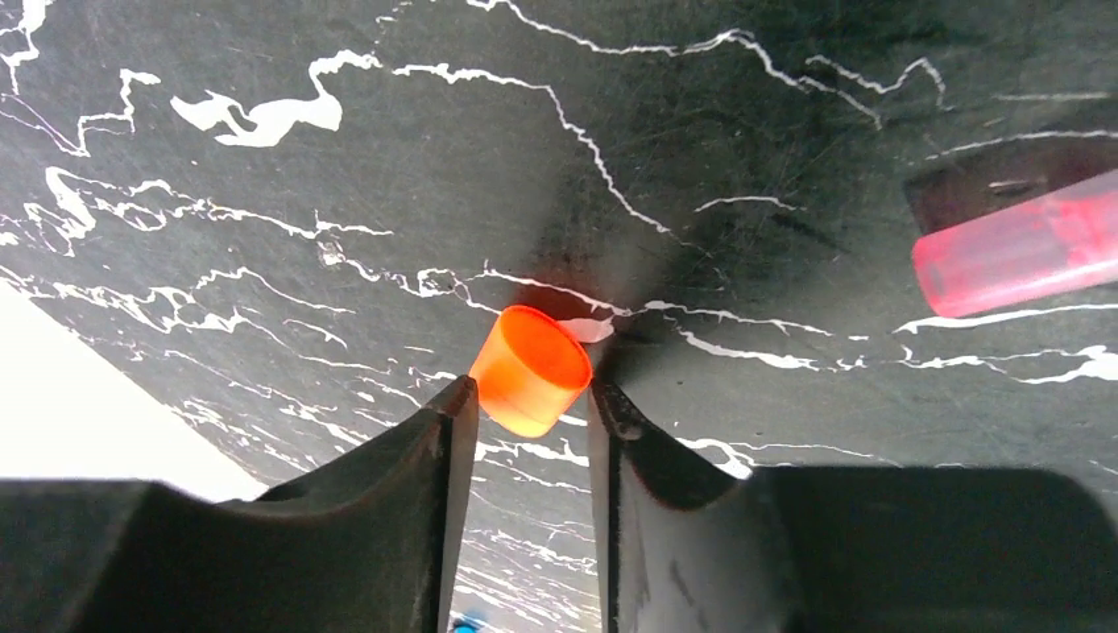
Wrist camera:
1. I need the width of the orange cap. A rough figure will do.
1 in.
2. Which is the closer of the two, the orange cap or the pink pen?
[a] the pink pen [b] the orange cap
a
